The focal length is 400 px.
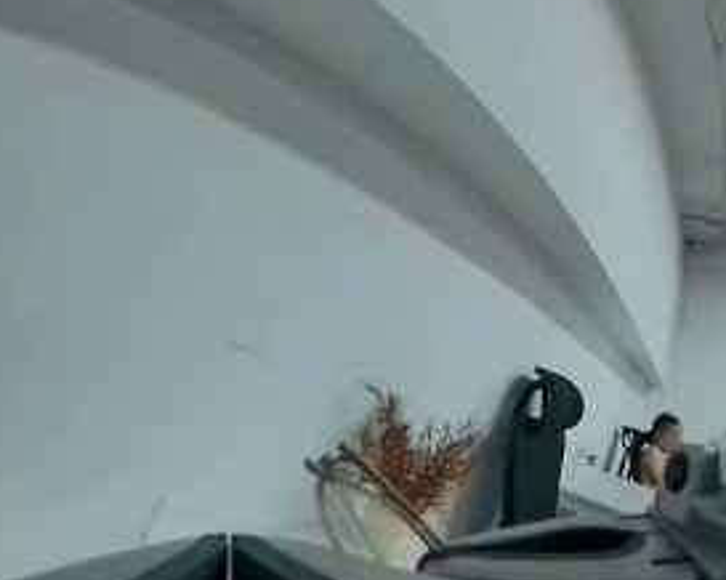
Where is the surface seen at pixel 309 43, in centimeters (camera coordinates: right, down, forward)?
(-5.7, -34.9, 53.4)

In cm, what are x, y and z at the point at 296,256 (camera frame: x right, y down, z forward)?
(-9.1, -4.8, 56.2)

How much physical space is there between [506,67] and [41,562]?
0.981m

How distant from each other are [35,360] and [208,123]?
34.7 cm

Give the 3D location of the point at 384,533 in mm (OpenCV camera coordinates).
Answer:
(52, 379, 581)

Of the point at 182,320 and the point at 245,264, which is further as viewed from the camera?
the point at 245,264

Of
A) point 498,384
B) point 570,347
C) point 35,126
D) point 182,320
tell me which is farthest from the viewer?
point 570,347

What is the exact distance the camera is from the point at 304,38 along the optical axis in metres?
0.525

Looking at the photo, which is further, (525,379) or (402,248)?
(525,379)

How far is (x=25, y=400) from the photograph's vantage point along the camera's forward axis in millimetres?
308

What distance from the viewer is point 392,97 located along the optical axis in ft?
2.101

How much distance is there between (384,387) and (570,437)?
1370mm

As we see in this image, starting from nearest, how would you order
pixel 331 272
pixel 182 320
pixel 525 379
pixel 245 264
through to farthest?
pixel 182 320 < pixel 245 264 < pixel 331 272 < pixel 525 379

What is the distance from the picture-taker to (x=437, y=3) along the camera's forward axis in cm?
53.6

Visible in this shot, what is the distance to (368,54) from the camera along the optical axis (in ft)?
1.791

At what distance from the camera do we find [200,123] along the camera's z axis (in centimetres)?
44.8

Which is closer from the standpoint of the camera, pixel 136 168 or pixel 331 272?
pixel 136 168

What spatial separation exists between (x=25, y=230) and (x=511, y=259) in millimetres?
1034

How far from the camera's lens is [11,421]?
0.971ft

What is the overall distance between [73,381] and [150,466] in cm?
15.0

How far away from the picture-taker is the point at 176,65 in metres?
0.422

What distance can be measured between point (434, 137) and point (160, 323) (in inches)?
22.74

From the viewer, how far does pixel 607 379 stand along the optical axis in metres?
2.098
